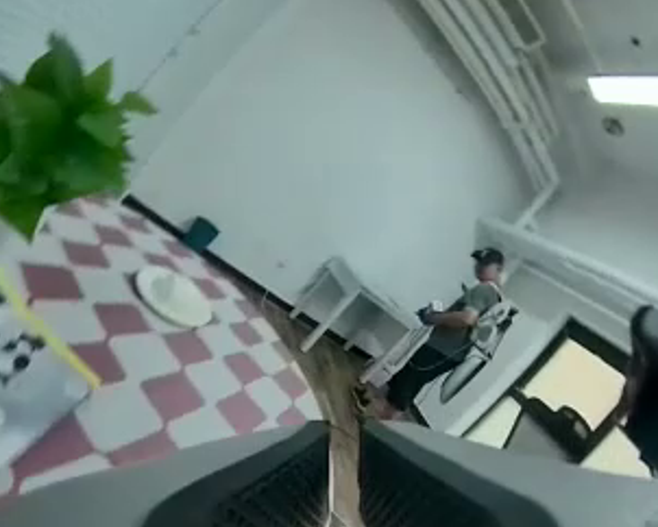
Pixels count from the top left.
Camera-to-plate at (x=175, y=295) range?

0.60 m.

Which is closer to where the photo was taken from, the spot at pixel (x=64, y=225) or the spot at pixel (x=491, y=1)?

The spot at pixel (x=64, y=225).

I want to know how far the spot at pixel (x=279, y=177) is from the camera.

2.63 m.

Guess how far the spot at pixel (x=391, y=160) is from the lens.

2.87 m.

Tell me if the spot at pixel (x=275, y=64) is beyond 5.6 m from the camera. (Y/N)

N.

